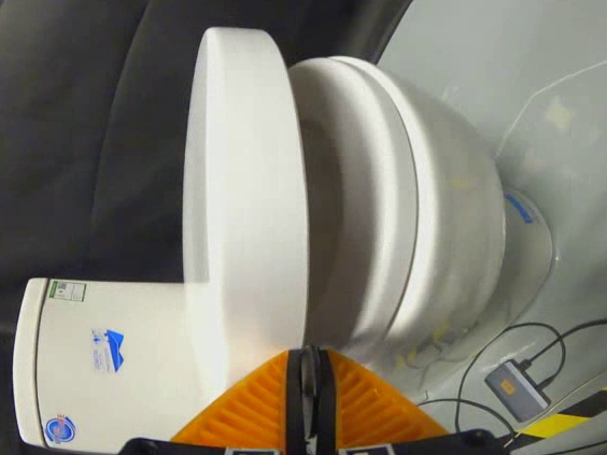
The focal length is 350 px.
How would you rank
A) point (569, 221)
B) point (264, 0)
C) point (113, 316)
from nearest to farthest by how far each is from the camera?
point (569, 221)
point (113, 316)
point (264, 0)

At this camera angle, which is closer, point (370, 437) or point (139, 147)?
point (370, 437)

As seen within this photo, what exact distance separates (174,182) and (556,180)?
2.939ft

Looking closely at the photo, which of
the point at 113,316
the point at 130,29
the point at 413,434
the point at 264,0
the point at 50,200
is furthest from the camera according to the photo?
the point at 50,200

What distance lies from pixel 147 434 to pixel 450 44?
3.233 feet

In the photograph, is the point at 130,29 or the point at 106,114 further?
the point at 106,114

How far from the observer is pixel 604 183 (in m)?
0.35

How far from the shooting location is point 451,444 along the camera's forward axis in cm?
6.5

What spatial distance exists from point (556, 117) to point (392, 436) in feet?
1.85

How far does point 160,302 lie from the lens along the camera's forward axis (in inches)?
20.68

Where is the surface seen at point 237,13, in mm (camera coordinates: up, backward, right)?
(584, -685, -160)

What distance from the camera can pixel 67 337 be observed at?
42.9 cm

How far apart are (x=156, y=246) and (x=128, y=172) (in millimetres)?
311

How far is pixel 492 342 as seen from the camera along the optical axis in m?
0.44

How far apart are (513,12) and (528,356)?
2.301 feet

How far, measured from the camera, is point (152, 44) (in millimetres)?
653

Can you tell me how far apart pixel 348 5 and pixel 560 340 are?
3.252ft

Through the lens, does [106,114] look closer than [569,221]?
No

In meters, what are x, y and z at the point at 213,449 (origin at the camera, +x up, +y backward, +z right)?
(-0.064, -0.070, -0.023)

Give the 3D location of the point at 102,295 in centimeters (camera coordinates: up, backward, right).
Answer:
(-13.2, -50.8, -33.2)

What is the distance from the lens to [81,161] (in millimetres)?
763

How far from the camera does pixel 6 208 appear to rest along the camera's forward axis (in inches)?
28.50

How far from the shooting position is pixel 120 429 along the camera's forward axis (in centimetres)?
34.2
